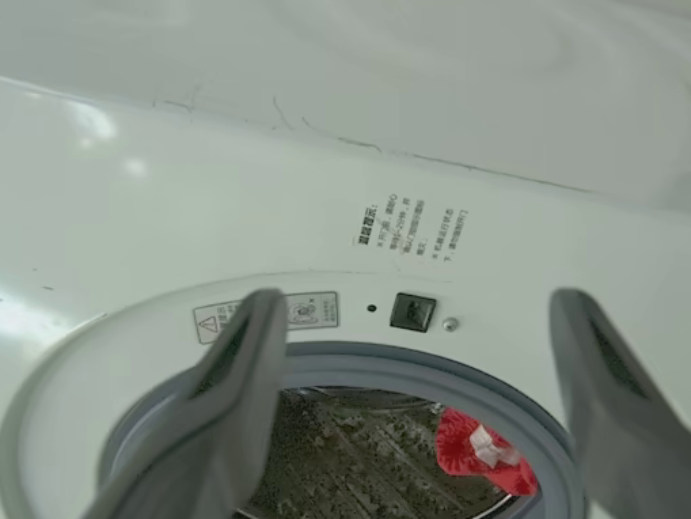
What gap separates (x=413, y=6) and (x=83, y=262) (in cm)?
30.8

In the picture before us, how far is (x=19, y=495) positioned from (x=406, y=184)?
1.190 feet

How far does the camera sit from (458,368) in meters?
0.387

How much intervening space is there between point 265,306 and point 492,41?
16.34 inches

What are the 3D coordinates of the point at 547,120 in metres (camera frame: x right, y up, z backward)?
(0.109, 0.076, -0.356)

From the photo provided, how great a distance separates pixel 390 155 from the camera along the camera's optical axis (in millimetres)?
292

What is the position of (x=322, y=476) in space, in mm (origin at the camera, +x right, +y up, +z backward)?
(-25, -229, -710)

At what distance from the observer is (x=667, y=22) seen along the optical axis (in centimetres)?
69.3

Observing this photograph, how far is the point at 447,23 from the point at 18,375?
359 millimetres

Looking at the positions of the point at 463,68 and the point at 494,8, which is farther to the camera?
the point at 494,8

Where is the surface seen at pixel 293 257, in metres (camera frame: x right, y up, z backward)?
(-0.025, 0.001, -0.324)

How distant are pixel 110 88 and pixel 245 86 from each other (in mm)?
59

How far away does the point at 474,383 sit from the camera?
15.40 inches

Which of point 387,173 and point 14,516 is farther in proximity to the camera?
point 14,516

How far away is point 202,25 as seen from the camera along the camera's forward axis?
1.214 ft

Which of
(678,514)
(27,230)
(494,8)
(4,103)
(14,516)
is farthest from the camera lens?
(494,8)

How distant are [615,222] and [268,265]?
6.49 inches

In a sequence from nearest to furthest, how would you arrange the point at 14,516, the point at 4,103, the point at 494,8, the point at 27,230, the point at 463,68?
the point at 4,103, the point at 27,230, the point at 463,68, the point at 14,516, the point at 494,8

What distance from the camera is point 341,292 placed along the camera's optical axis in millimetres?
358

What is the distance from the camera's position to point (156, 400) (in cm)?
41.3

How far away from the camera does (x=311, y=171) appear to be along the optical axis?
0.297 meters

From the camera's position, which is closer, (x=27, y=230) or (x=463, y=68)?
(x=27, y=230)

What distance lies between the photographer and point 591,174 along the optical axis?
1.013 ft
